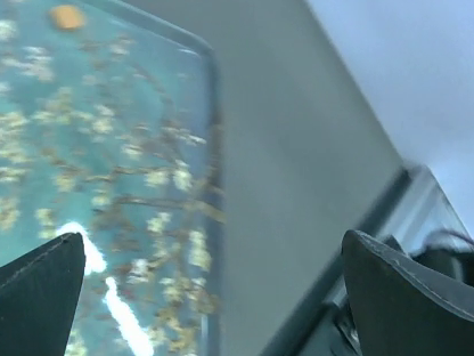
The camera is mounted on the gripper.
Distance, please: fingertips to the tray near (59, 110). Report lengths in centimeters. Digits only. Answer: 33.0
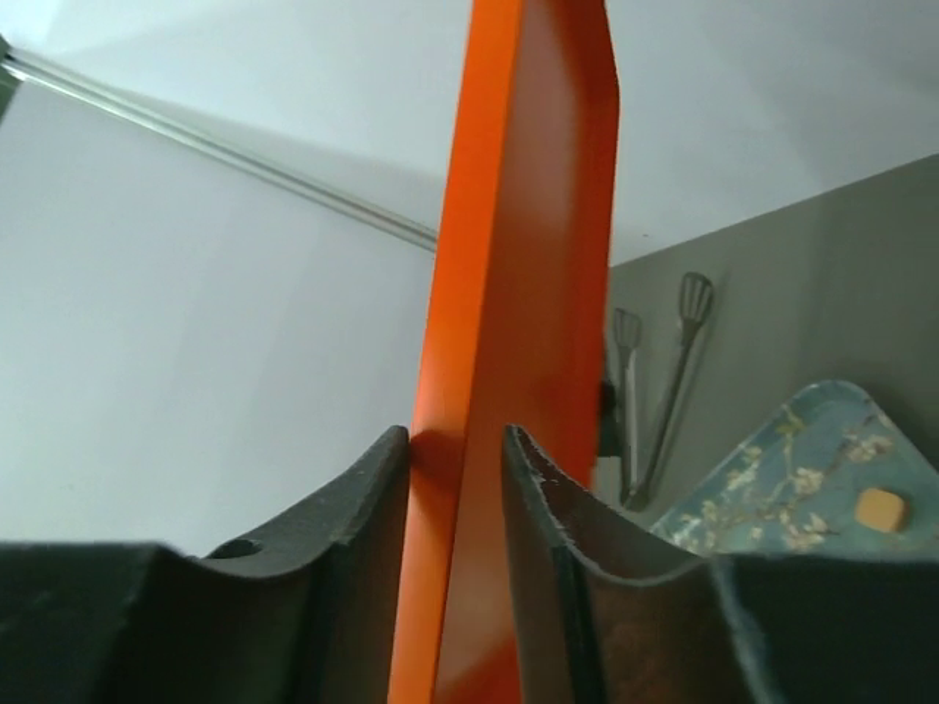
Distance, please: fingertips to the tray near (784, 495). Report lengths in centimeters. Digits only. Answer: 41.8
